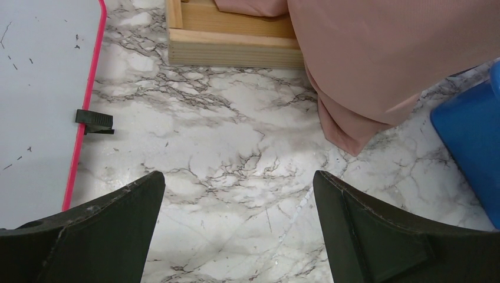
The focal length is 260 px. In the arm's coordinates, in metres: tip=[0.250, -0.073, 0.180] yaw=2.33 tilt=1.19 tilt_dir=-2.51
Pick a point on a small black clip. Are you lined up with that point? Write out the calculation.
Small black clip: at (98, 121)
Where the gripper would land if lowered straight down: (200, 200)
Error right in the image ~ -0.109 m
Error up in the image ~ 0.068 m
Image right, in the arm's axes = (cos(yaw), sin(yaw)) = (cos(2.33), sin(2.33)) = (-0.688, 0.725)
Image up, in the arm's axes = (-sin(yaw), cos(yaw)) = (-0.725, -0.688)
Move = error right * image right + error up * image up = -0.109 * (-0.688, 0.725) + 0.068 * (-0.725, -0.688) = (0.026, -0.126) m
Goal = tip + move = (0.250, -0.073) + (0.026, -0.126) = (0.276, -0.199) m
Distance to move = sqrt(0.026**2 + (-0.126)**2) = 0.129 m
Lined up (within 0.02 m)? 0.129 >= 0.02, so no
